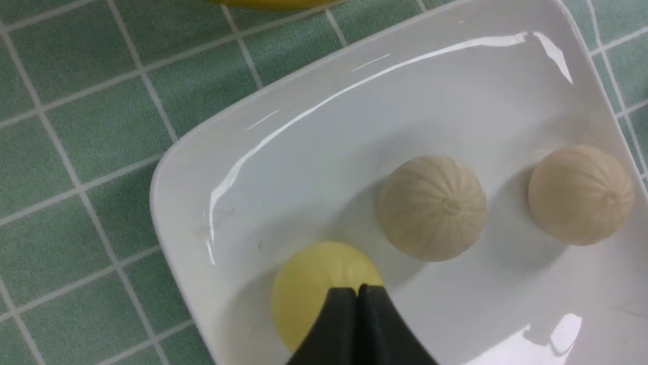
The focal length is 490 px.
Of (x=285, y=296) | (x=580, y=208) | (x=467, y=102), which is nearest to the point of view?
(x=285, y=296)

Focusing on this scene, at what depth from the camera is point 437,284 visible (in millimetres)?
261

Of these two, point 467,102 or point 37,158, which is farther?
point 467,102

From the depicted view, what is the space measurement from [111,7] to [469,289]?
0.23 m

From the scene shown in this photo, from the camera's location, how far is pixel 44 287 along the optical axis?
229 millimetres

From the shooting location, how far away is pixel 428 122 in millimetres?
261

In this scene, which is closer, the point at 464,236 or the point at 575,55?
the point at 464,236

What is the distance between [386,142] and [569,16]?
0.427ft

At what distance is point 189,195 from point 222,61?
69 mm

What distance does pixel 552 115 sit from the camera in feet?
0.91

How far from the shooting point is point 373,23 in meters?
0.26

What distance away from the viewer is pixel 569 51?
0.28 meters

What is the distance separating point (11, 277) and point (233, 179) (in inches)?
4.23

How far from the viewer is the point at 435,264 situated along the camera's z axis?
0.26m

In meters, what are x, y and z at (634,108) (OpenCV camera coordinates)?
(0.183, -0.044, 0.291)

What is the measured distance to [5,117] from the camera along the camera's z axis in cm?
22.7

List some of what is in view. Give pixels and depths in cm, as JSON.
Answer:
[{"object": "yellow bun", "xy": [305, 286], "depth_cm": 21.2}, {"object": "plate", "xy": [365, 126], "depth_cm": 25.3}]

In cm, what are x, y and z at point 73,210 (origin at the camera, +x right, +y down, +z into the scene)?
(-11.5, 1.3, 23.2)
